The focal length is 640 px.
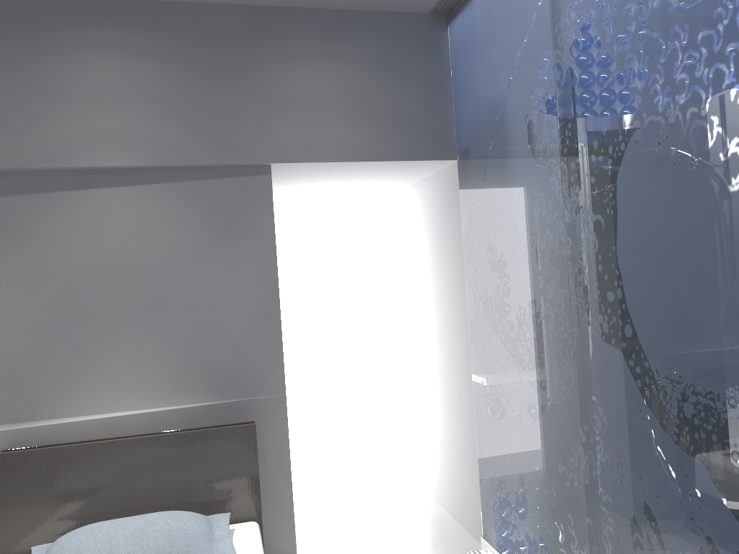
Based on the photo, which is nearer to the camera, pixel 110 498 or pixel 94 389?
pixel 110 498

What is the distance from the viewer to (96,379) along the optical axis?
286 centimetres

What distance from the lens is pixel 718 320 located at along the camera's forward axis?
158cm

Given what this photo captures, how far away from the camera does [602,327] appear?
2.07 m

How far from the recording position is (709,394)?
1628mm

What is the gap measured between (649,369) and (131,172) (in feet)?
7.52

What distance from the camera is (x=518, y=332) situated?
2.71 metres

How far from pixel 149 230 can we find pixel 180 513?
49.1 inches

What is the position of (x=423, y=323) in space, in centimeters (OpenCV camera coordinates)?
(34, 29, 404)

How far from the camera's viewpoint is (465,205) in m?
3.18

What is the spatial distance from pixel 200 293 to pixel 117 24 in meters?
1.25

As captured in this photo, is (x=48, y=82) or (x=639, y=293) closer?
(x=639, y=293)

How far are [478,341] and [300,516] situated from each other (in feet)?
5.52

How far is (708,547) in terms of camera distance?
5.48 feet

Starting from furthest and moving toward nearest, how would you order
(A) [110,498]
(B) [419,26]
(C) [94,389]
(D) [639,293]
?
(B) [419,26] > (C) [94,389] > (A) [110,498] > (D) [639,293]

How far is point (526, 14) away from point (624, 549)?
6.34 feet

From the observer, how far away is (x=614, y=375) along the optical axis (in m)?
2.02

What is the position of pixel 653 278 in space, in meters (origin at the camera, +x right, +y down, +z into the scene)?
(0.80, 0.01, 1.81)

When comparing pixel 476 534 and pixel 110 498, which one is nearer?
pixel 110 498

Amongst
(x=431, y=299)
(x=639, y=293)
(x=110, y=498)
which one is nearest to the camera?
(x=639, y=293)

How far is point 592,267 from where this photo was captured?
210cm

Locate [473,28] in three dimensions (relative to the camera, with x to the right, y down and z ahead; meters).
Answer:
(0.48, -1.15, 2.95)

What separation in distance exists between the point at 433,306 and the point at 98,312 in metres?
1.86
